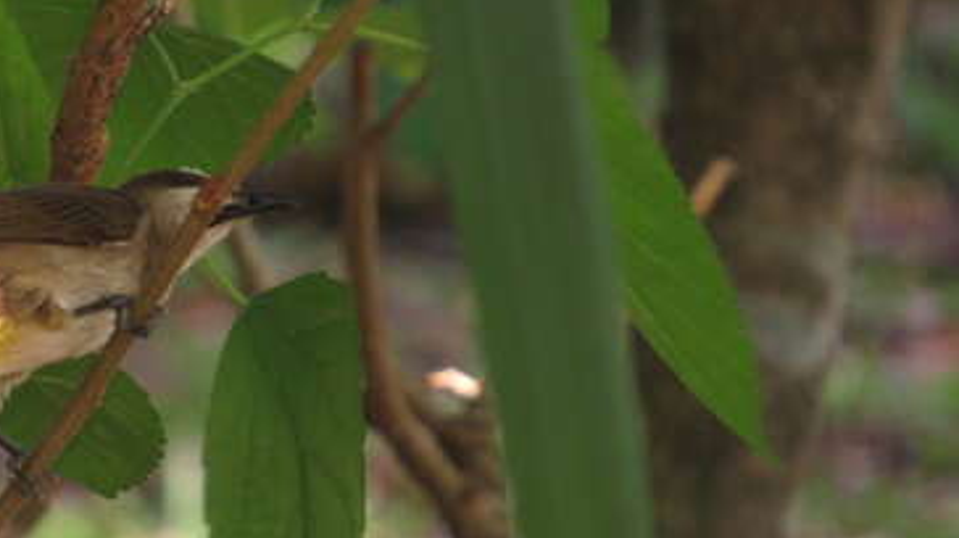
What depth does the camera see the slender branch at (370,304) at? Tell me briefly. From where the picture was taken, the slender branch at (370,304) is about 113.3 centimetres away.
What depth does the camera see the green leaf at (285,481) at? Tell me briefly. From where the picture was taken, the green leaf at (285,481) is about 80.4 centimetres away.
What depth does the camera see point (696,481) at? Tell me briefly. From where the picture was taken, point (696,481) is about 136.8 centimetres away.
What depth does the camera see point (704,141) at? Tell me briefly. From where the picture was taken, point (704,141) is about 141.4 centimetres away.
